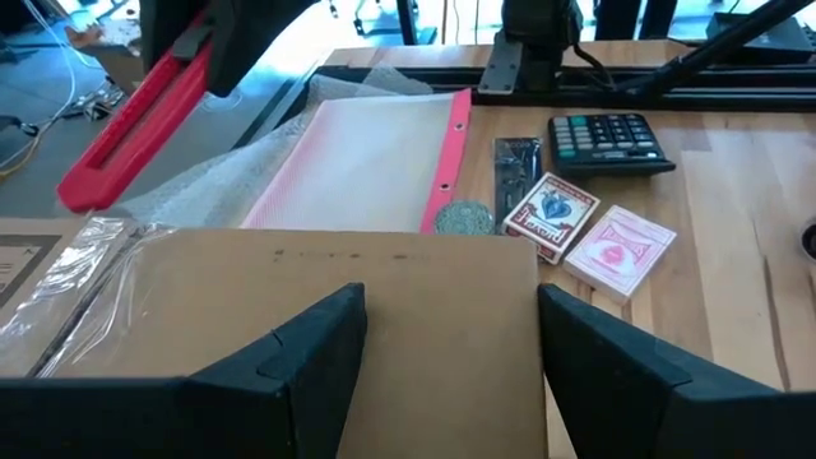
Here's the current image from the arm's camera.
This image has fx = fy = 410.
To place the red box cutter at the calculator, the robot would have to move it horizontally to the right in the image.
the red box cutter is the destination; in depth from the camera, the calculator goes closer
